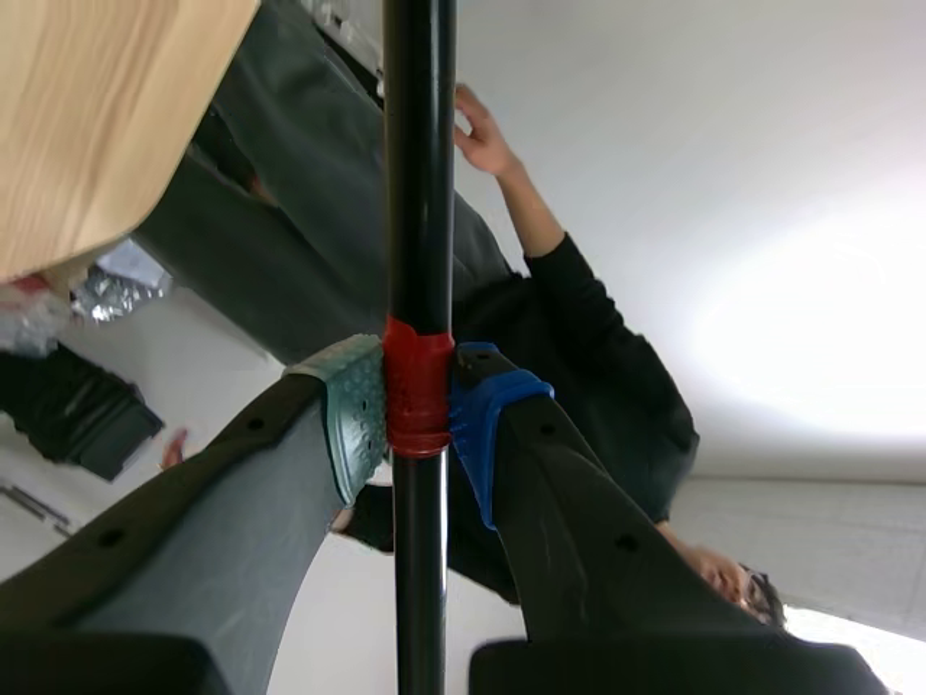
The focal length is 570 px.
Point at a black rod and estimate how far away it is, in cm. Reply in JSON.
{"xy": [417, 174], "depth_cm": 10.5}
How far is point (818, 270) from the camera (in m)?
1.53
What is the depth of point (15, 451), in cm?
221.3
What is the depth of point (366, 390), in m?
0.12
